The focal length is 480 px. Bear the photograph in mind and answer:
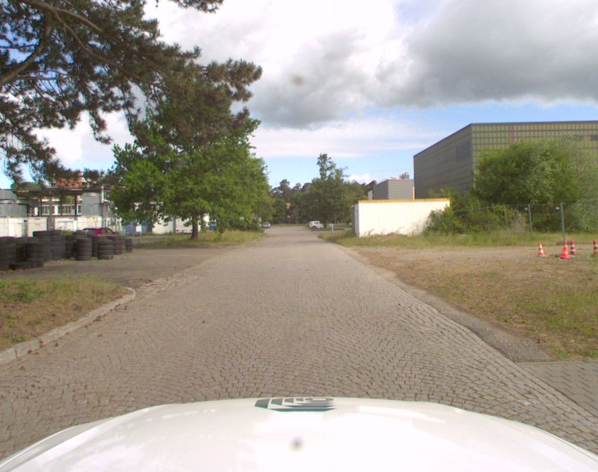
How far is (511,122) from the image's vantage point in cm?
4622

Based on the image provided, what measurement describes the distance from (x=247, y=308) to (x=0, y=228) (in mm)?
68933

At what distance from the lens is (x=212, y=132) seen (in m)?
12.8

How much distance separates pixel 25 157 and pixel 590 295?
15491mm

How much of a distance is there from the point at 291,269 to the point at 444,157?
4452cm

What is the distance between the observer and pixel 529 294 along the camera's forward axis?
952 cm

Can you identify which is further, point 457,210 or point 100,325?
point 457,210

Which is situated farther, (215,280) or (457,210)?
(457,210)

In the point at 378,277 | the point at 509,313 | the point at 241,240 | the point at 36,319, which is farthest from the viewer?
the point at 241,240

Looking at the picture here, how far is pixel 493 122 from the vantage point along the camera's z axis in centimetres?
4611

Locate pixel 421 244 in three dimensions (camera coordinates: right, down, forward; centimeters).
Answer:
(621, 42, 2459)

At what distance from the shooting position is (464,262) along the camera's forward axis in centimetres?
1612

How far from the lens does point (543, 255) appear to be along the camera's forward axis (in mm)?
16653

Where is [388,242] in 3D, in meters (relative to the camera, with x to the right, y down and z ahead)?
(5.17, 0.33, 28.21)

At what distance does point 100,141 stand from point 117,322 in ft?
17.6

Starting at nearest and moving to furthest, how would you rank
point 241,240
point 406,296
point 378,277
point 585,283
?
point 406,296 < point 585,283 < point 378,277 < point 241,240

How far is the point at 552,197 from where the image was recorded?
30198mm

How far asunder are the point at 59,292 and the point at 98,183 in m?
6.31

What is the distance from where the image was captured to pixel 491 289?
10.3 meters

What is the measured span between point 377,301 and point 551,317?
2.88 meters

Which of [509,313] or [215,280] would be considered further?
[215,280]

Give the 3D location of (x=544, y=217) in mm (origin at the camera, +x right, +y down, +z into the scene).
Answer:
(15650, -1162, 31050)

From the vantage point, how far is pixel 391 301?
29.3 feet
